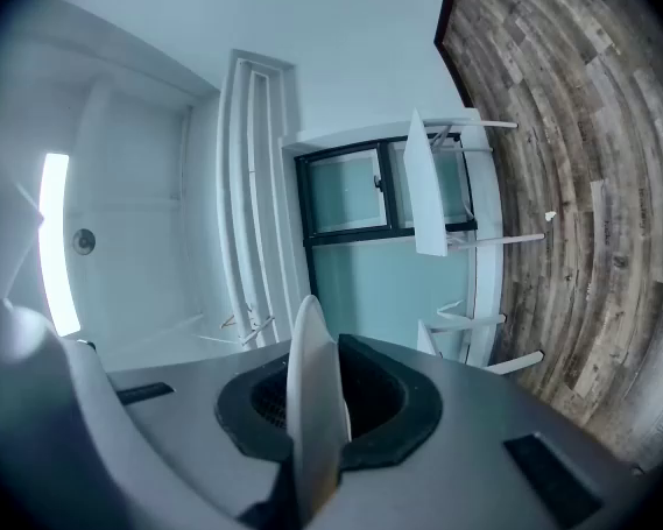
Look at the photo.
1. The spot at pixel (385, 320) or the spot at pixel (438, 128): which one is nearer the camera?
The spot at pixel (438, 128) is in front.
2. The spot at pixel (340, 192) is less than 0.94 m from camera, true? (Y/N)
N
3. Nearer to camera: the spot at pixel (484, 261), or the spot at pixel (209, 334)?
The closer one is the spot at pixel (484, 261).
4. Report the depth value at the spot at pixel (357, 213). Give it in metres.
Approximately 1.66 m.
5. How far is the spot at pixel (364, 162) from where the picture was taken (metres)?
That's 1.53 m.
